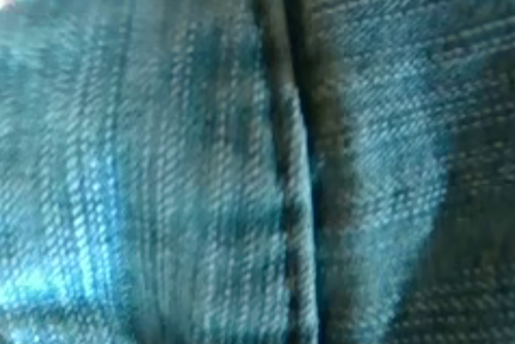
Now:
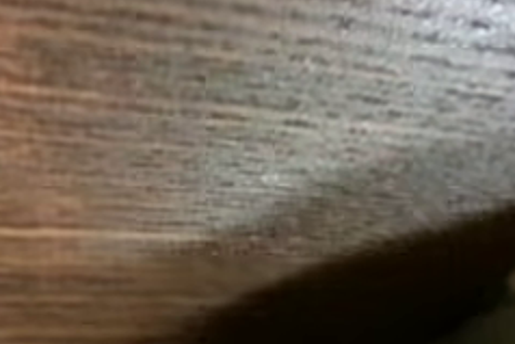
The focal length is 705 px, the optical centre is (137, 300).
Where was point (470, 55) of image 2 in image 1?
out of view
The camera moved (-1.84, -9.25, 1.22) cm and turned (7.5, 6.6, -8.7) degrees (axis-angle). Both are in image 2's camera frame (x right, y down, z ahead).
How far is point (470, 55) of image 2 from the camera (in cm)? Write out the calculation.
In image 1: out of view, so can't triangulate
Estimated depth ≈ 7.0 cm
